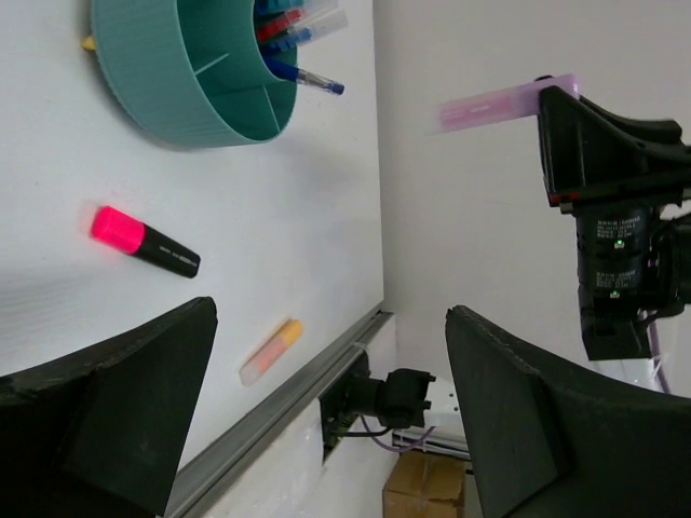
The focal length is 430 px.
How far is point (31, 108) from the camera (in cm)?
26.6
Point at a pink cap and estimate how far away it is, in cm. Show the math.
Location: (113, 227)
Edges: (110, 245), (125, 215)
Size in pixels = √((125 - 110)² + (245 - 215)²) = 34 px
Actual size ≈ 2.5 cm
Distance from the camera = focal length × actual size / size in pixels = 430 × 2.5 / 34 = 31.6 cm
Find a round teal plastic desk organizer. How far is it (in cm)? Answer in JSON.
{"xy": [180, 62], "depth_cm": 26.3}
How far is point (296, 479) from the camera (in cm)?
58.5
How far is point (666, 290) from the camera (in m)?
0.37
